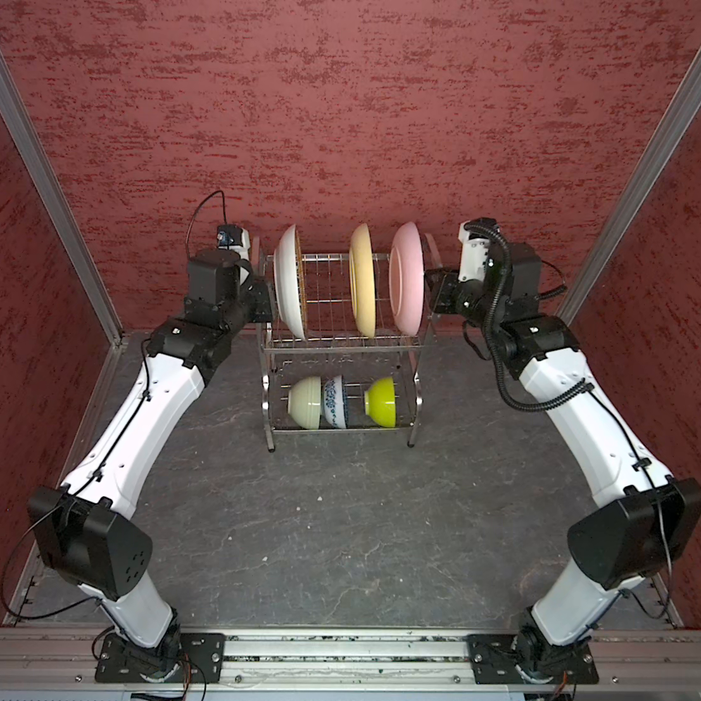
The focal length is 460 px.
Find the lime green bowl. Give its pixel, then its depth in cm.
(380, 398), 93.5 cm
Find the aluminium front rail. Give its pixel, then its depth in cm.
(292, 679), 74.5 cm
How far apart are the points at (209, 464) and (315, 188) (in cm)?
62.2
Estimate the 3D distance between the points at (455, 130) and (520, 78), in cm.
12.5
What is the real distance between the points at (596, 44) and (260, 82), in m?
0.559
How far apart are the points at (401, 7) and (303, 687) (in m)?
1.085
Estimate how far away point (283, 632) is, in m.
0.794
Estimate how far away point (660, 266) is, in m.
0.896
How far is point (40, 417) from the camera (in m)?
0.942
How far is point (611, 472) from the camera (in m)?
0.471
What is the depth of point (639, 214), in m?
0.956
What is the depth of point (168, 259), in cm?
109.1
